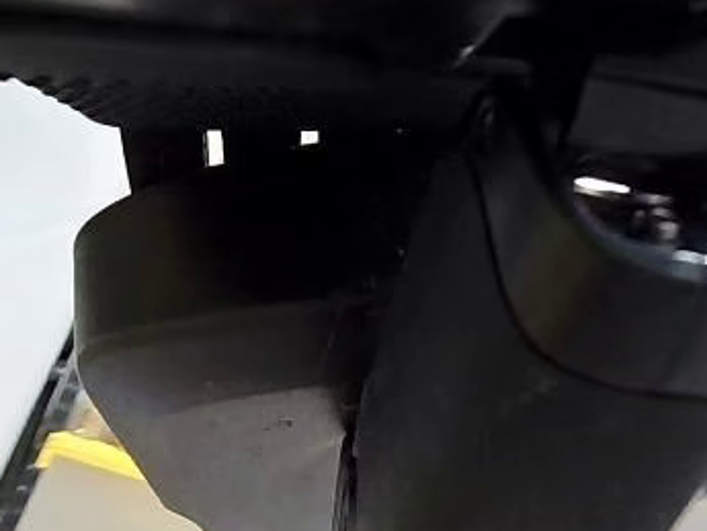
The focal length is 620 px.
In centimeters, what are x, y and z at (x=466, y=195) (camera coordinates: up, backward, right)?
(0.9, -7.8, 1.4)

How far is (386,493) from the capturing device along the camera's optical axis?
104mm

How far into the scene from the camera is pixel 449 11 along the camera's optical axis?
0.063 meters

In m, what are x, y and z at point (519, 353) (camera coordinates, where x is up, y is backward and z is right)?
(-0.011, -0.076, 0.020)

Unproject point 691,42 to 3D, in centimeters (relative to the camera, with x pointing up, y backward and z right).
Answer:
(2.4, -6.8, 3.6)

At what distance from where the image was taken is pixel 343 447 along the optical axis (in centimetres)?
12.2

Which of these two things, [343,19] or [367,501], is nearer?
[343,19]

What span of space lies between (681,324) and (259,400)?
0.077m

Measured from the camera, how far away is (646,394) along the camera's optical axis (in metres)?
0.077

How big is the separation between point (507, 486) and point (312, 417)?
4.4 cm

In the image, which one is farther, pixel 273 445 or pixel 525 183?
pixel 273 445

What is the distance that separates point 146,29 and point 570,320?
56 millimetres

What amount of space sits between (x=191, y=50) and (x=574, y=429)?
65 mm

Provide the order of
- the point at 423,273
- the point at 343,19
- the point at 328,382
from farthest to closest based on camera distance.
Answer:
the point at 328,382
the point at 423,273
the point at 343,19

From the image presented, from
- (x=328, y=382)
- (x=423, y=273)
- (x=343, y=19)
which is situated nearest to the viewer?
(x=343, y=19)

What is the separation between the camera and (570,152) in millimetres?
72

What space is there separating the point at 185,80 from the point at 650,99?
5.3 centimetres

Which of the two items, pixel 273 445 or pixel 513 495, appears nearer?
pixel 513 495

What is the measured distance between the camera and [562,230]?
0.069m

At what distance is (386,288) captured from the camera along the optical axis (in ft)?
0.336

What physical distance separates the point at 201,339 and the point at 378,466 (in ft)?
0.126

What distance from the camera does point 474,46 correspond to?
6.9 centimetres

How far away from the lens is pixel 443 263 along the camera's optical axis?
8.2cm
